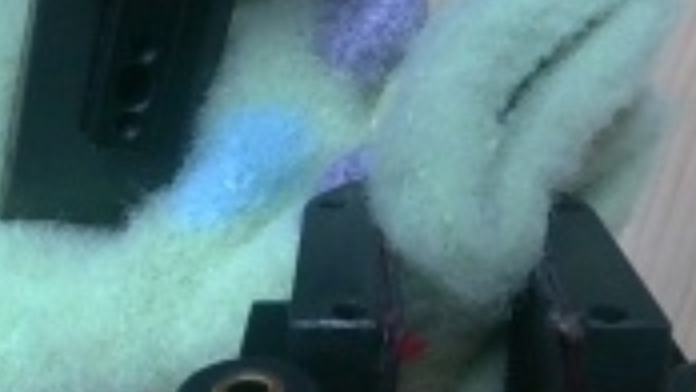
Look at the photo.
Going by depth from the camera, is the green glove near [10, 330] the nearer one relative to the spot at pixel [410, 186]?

no

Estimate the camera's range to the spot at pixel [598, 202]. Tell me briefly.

10.2 cm or so.

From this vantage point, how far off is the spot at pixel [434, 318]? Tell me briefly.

Roughly 9.0 cm from the viewpoint.

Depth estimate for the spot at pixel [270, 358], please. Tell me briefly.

Somewhere near 7.1 cm.

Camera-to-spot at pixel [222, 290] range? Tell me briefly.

Maybe 9.7 cm.

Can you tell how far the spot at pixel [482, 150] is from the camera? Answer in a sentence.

I'd say 8.8 cm.

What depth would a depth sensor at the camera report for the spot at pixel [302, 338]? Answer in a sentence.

The depth is 7.2 cm.

